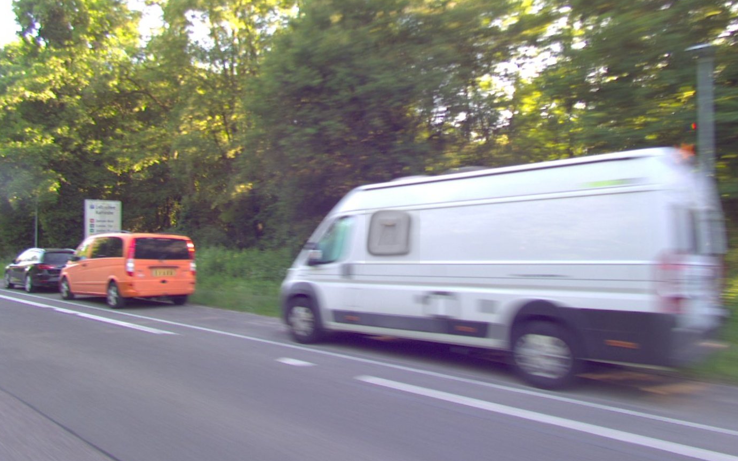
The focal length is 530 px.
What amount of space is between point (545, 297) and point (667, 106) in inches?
385

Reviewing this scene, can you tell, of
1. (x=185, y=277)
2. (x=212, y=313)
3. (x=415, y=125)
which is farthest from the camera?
(x=415, y=125)

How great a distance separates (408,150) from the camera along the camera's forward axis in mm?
14905

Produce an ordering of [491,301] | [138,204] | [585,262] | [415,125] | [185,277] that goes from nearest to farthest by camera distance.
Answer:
[585,262] → [491,301] → [185,277] → [415,125] → [138,204]

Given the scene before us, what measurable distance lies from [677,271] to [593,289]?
0.78 m

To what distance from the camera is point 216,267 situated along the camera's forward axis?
73.8 feet

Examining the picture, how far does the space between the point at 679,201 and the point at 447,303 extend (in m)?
2.75

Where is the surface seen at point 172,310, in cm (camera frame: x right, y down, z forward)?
(-478, 191, 1310)

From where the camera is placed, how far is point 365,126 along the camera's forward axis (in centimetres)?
1514

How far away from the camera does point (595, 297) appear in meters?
5.30

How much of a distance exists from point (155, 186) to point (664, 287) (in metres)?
40.4

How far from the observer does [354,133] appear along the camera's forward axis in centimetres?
1532

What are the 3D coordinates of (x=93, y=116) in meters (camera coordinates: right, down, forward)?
(-20.69, -8.39, 40.62)

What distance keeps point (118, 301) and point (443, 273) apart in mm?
9448

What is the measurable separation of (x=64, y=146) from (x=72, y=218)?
476 cm

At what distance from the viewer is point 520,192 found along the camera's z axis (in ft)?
19.8

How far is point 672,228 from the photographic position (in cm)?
495

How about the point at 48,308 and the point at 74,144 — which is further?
the point at 74,144

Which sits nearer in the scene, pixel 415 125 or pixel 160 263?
pixel 160 263

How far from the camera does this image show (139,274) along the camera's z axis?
12.9 m

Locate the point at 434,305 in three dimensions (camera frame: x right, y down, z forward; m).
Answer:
(0.83, 0.92, 6.65)

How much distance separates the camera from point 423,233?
687cm

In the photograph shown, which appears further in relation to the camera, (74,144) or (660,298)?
(74,144)
